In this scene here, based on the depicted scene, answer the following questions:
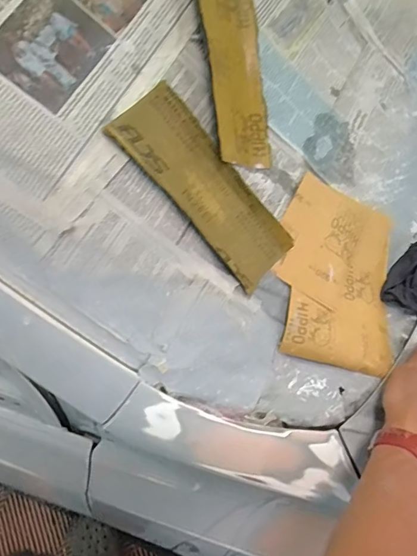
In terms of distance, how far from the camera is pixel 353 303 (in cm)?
53.6

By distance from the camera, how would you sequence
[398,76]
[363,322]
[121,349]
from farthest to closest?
1. [398,76]
2. [363,322]
3. [121,349]

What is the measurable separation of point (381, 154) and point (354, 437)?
39.0 cm

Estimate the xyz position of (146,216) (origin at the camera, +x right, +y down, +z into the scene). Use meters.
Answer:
(-0.062, -0.061, 0.435)

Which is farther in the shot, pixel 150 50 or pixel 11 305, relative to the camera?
pixel 150 50

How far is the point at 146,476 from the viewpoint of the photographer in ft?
1.665

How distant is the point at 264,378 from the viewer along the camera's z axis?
48.7 centimetres

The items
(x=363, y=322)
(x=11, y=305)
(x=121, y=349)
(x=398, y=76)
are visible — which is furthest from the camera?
(x=398, y=76)

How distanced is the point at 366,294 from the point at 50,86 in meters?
0.426

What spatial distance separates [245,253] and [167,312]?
114 millimetres

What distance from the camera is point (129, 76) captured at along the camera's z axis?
0.441 meters

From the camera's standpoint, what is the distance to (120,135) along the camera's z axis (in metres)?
0.425

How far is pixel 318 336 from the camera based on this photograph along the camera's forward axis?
0.503 metres

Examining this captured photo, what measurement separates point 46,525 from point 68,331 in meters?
1.133

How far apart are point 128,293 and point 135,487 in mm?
255

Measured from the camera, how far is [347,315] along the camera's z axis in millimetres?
524

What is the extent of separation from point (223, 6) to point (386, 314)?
16.36 inches

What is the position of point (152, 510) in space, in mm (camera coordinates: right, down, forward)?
(-70, 288, 536)

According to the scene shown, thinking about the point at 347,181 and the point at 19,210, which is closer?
the point at 19,210

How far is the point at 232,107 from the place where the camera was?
1.584 ft

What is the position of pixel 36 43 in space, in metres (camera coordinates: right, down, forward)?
(-0.159, -0.218, 0.402)

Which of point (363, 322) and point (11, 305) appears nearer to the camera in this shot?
point (11, 305)

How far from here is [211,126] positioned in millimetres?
481
